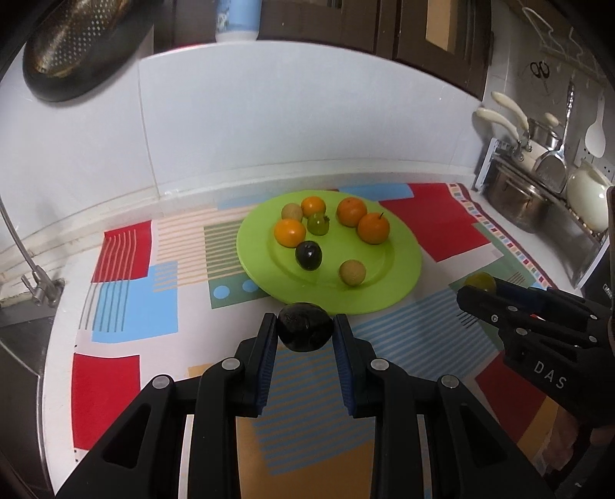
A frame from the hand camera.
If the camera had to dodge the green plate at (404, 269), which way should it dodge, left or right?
Left.

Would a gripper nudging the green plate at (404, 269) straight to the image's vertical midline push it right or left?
Left.

